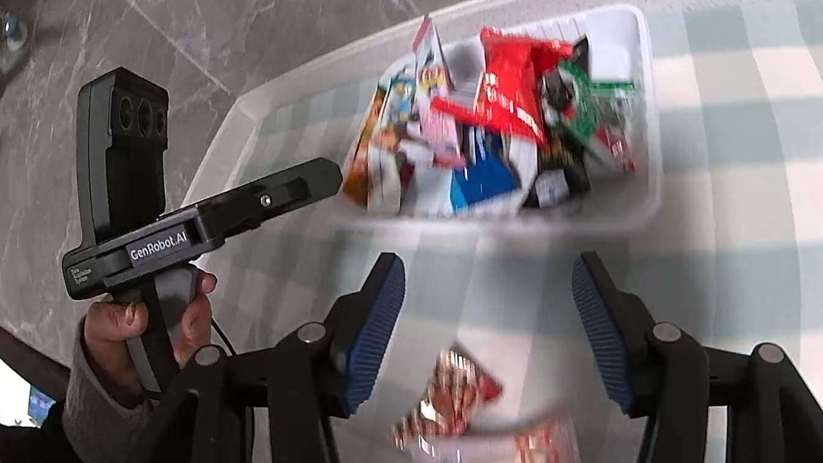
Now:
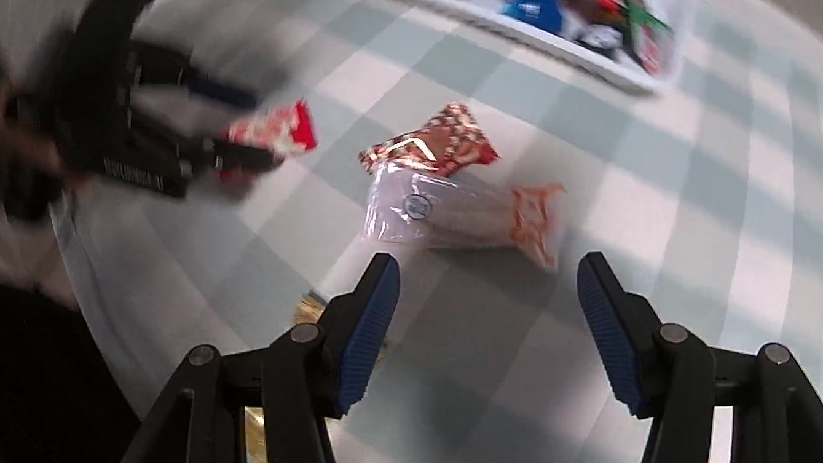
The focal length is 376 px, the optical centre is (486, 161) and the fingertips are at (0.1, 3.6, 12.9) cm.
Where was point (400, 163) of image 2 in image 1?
[422, 437]
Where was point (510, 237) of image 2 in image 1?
out of view
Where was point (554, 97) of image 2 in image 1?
[538, 284]
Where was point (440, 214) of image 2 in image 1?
out of view
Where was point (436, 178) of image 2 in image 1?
[454, 441]
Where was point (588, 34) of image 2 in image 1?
[539, 191]
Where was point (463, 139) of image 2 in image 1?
[464, 388]
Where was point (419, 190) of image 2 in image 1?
[446, 454]
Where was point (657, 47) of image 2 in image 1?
[622, 134]
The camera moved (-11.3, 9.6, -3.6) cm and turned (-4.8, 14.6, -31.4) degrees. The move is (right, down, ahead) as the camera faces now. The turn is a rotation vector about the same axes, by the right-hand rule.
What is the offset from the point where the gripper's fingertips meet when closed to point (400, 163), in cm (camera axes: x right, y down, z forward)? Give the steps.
Match in image 1: (422, 437)
Lens distortion: too large to triangulate
Depth ≈ 20.0 cm
Right of the camera = (x − centre x) × depth / focal length = (400 − 486) × 20.0 / 376 = -4.6 cm
Down from the camera = (y − centre y) × depth / focal length = (163 − 161) × 20.0 / 376 = 0.1 cm
Offset = (right, down, depth) − fingertips = (-4.6, 0.1, 20.0) − (0.1, 3.6, 12.9) = (-4.7, -3.5, 7.1) cm
Between the fingers? no
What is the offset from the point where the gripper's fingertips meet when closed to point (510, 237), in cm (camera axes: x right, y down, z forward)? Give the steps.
Match in image 1: out of view, so can't triangulate
Depth ≈ 18.3 cm
Right of the camera = (x − centre x) × depth / focal length = (510 − 486) × 18.3 / 376 = 1.2 cm
Down from the camera = (y − centre y) × depth / focal length = (237 − 161) × 18.3 / 376 = 3.7 cm
Offset = (right, down, depth) − fingertips = (1.2, 3.7, 18.3) − (0.1, 3.6, 12.9) = (1.1, 0.1, 5.4) cm
Between the fingers? no
